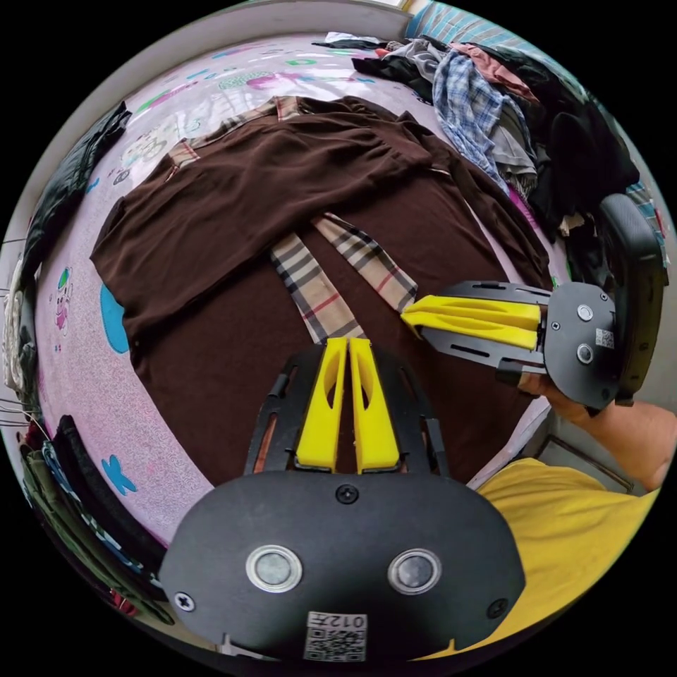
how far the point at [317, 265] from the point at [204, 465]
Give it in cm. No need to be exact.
28 cm
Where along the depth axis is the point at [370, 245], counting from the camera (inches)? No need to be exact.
8 in
